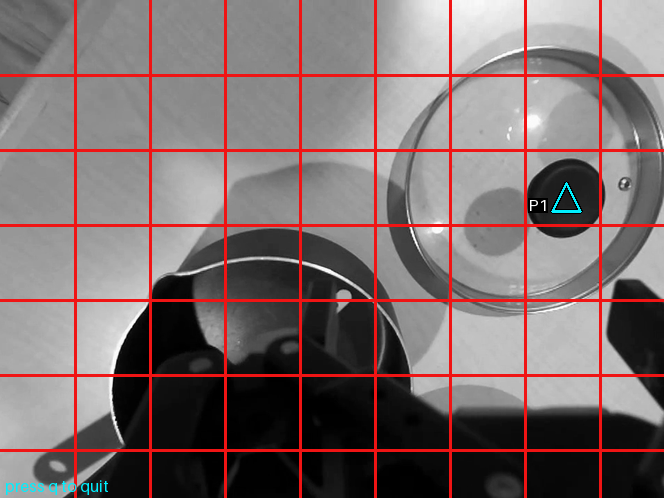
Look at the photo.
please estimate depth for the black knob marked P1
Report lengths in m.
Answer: Approx. 0.350 m.
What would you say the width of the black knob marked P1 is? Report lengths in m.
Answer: Approx. 0.054 m.
